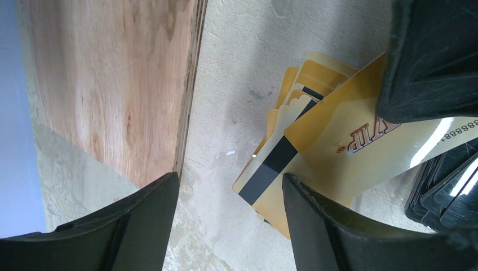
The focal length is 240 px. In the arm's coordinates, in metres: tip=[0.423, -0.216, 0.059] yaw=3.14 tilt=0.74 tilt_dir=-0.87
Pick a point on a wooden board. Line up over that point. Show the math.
Wooden board: pixel (115, 48)
Going straight down, the gripper lands at: (245, 166)
Gap right in the picture ≈ -0.134 m
Gap up in the picture ≈ 0.079 m
Picture right, in the arm's axes = (cos(yaw), sin(yaw)) = (cos(3.14), sin(3.14)) = (-1.000, 0.002)
Picture up, in the arm's axes = (-sin(yaw), cos(yaw)) = (-0.002, -1.000)
Move = gap right × picture right + gap up × picture up = -0.134 × (-1.000, 0.002) + 0.079 × (-0.002, -1.000) = (0.134, -0.079) m
New position = tip + move = (0.423, -0.216) + (0.134, -0.079) = (0.557, -0.295) m
Length of the move = √(0.134² + (-0.079)²) = 0.156 m
Lined up before the move (within 0.02 m)? 0.156 ≥ 0.02, so no
